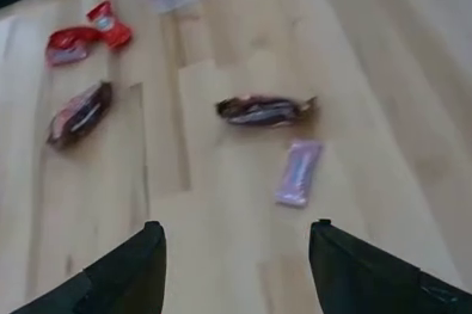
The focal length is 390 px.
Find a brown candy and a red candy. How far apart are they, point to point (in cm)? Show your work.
Brown candy: at (79, 115), depth ≈ 41.6 cm
Red candy: at (117, 34), depth ≈ 47.9 cm
Difference across the image ≈ 11.3 cm
Depth difference = 47.9 - 41.6 = 6.3 cm
Total distance = √(difference across the image² + depth difference²) = √(11.3² + 6.3²) = 12.9 cm
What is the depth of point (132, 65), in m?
0.464
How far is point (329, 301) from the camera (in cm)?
9.3
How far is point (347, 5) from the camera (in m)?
0.402
